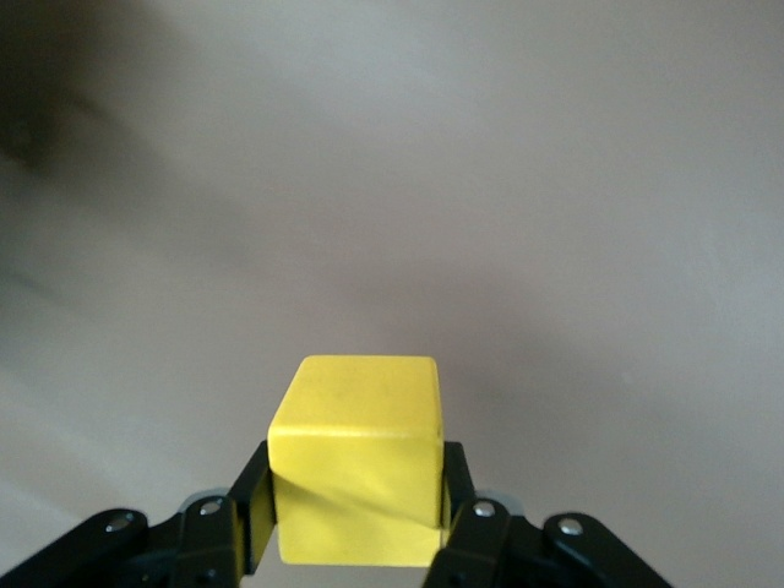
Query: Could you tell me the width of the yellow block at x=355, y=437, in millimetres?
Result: 47 millimetres
